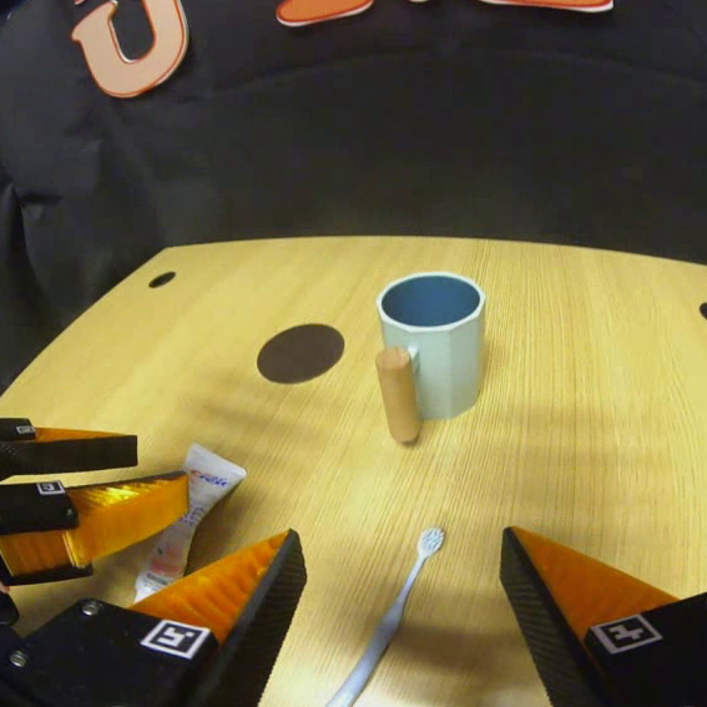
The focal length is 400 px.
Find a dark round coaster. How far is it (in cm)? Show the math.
Location: (301, 352)
Edge pixels: (258, 367), (342, 339)
Apparent size = sqrt((342 - 258)^2 + (367 - 339)^2) = 89 px
Actual size ≈ 9.4 cm
Depth = focal length * actual size / apparent size = 400 * 9.4 / 89 = 42.2 cm
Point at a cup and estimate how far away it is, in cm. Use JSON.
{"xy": [434, 302], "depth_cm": 30.9}
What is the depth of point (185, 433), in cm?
33.7
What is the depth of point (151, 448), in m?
0.32
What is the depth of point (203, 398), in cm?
37.2
